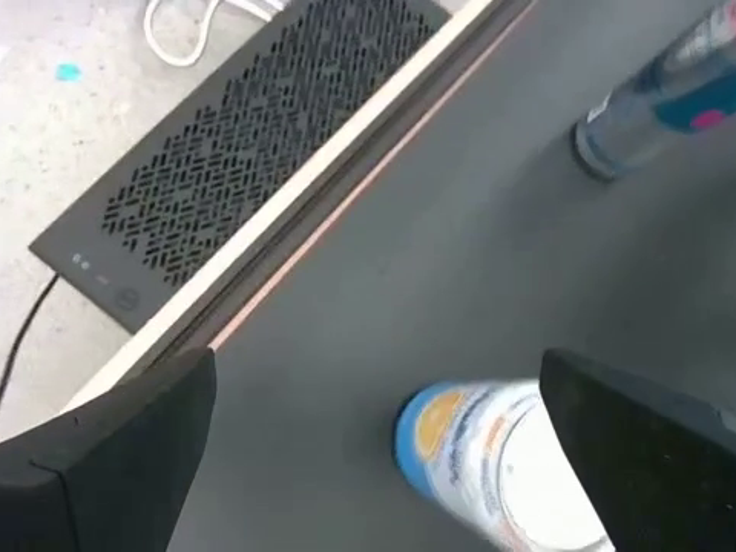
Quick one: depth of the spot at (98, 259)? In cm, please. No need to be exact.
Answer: 53 cm
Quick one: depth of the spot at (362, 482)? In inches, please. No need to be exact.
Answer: 11 in
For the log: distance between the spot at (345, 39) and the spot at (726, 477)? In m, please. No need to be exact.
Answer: 0.69 m
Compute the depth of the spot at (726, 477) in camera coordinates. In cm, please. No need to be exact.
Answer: 6 cm
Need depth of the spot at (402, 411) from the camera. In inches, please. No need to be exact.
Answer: 12 in
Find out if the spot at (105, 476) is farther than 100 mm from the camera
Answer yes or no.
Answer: No
